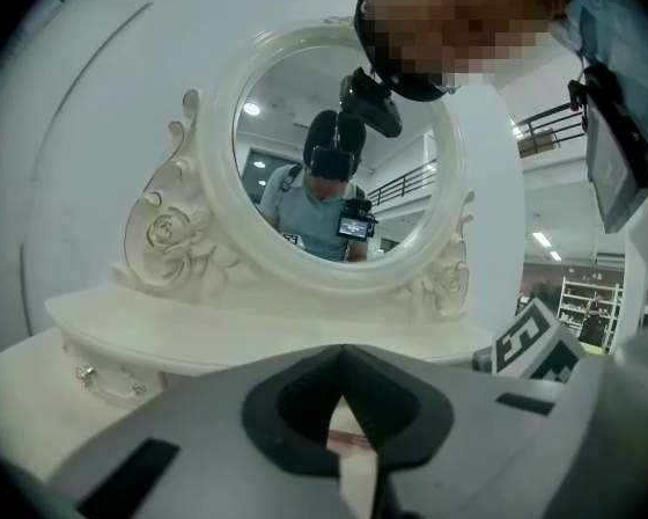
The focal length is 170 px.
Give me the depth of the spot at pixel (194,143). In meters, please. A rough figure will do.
Maybe 0.19 meters.
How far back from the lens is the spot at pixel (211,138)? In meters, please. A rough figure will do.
Depth: 0.19 meters.
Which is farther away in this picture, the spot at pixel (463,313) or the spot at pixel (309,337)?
The spot at pixel (463,313), I'd say.
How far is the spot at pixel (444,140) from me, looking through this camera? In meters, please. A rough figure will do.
0.31 meters or so.
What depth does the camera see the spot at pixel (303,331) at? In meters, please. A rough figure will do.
Looks like 0.22 meters.
